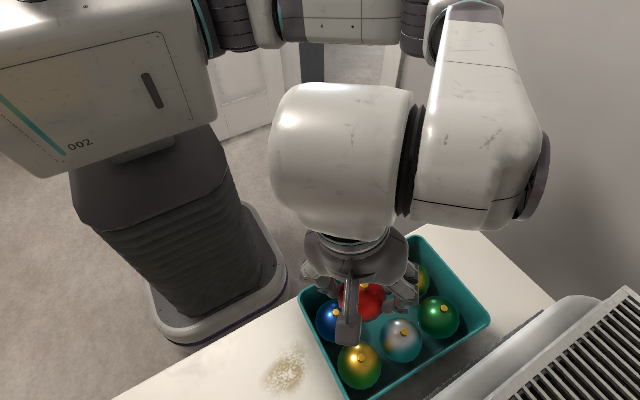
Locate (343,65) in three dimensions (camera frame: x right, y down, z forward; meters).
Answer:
(0.184, -1.051, 2.512)

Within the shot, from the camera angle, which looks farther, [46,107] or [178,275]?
[178,275]

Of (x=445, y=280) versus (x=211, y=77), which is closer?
(x=445, y=280)

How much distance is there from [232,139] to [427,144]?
77.08 inches

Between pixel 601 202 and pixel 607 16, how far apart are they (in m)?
0.341

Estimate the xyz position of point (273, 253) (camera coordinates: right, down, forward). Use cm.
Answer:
(-17.1, 19.7, 118.2)

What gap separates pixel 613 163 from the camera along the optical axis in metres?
0.598

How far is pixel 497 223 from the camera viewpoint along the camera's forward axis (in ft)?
0.535

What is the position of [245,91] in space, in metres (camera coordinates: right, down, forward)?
(-0.422, -0.614, 1.818)

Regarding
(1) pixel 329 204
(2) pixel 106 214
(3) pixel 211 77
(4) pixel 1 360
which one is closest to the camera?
(1) pixel 329 204

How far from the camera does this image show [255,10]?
50.8cm

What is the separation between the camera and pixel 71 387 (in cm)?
114.7

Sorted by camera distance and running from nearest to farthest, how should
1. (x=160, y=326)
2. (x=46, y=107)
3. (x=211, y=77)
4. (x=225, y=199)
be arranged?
(x=46, y=107) < (x=225, y=199) < (x=160, y=326) < (x=211, y=77)

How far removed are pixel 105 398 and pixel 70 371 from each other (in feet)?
0.613

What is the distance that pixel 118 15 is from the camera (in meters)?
0.419

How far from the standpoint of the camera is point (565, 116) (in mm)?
637

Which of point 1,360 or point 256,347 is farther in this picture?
point 1,360

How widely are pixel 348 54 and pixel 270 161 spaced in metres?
2.729

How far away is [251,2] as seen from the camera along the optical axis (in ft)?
1.653

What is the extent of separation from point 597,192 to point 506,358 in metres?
0.519

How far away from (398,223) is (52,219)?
1.707 metres

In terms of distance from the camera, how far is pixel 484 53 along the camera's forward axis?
218 millimetres

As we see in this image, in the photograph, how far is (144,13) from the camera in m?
0.431
